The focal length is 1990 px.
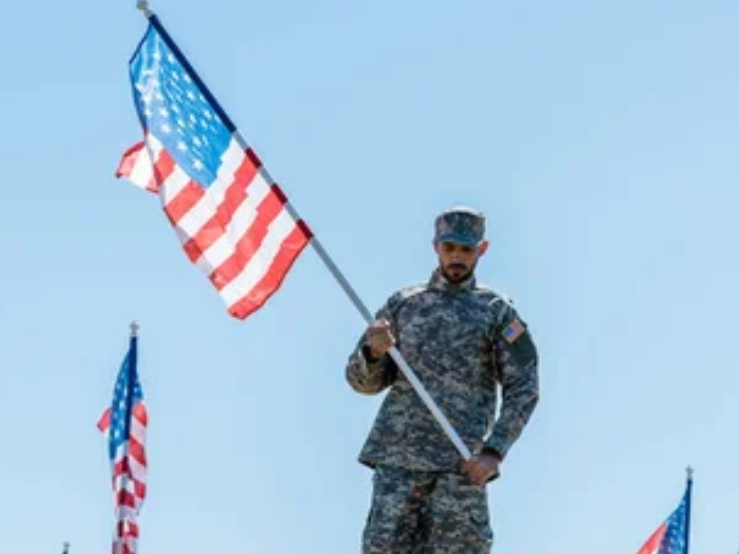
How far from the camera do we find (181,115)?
37.4 ft

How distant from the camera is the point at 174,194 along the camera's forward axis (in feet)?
36.7

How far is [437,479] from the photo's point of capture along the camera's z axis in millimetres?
10327

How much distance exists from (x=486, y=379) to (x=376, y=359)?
604 mm

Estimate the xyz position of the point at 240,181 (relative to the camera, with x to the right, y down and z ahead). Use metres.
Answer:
(-0.72, -0.53, 11.22)

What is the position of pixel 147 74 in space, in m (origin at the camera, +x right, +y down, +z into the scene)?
(-1.27, -1.16, 11.55)

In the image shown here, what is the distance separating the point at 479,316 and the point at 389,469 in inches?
36.7

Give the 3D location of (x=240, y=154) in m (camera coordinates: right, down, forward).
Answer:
(-0.73, -0.68, 11.26)

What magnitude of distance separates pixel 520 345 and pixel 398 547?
1.23 metres

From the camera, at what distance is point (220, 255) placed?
1109cm

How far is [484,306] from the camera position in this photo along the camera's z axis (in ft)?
34.2

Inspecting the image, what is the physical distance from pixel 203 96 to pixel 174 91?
19cm

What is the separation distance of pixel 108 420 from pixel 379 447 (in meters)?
15.3

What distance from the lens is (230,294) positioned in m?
11.0

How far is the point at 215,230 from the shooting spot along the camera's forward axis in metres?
11.1

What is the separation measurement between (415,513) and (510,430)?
0.67m

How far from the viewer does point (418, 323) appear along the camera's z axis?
1045cm

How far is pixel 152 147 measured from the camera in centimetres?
1122
